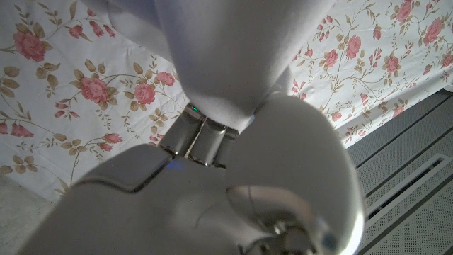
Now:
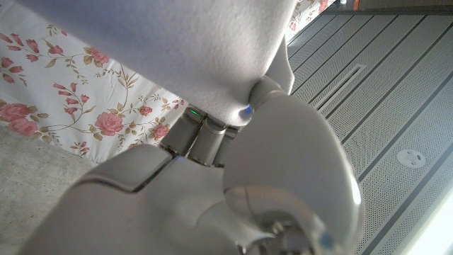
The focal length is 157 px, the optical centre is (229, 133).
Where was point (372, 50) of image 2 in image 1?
out of view
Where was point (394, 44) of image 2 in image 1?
out of view
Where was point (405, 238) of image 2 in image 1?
out of view
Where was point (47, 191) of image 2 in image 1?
out of view
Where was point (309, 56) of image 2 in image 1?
hidden
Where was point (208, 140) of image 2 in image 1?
moved
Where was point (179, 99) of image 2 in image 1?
hidden
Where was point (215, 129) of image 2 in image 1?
moved
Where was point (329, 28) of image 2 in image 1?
hidden
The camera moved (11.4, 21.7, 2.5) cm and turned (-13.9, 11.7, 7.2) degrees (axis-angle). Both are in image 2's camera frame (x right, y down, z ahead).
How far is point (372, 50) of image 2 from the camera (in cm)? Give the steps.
In image 1: out of view, so can't triangulate
Depth ~ 142.9 cm
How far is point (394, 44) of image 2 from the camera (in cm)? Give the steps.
In image 1: out of view, so can't triangulate
Depth ~ 137.5 cm
